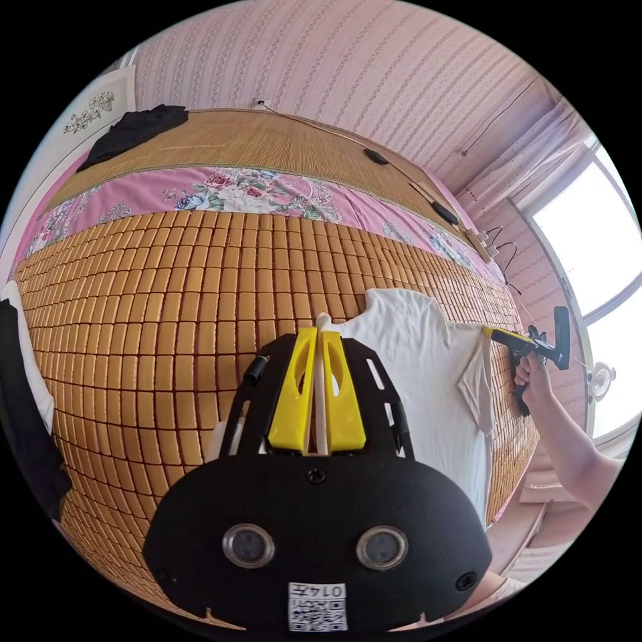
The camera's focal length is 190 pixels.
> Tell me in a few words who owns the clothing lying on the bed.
Can't tell from the photo.
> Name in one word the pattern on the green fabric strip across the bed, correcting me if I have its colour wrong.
Pink
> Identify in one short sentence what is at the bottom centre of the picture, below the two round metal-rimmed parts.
It is a white label with a QR code.
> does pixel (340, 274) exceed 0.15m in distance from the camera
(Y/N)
Y
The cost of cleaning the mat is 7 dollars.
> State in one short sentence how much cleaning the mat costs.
Cleaning the mat costs 7 dollars.
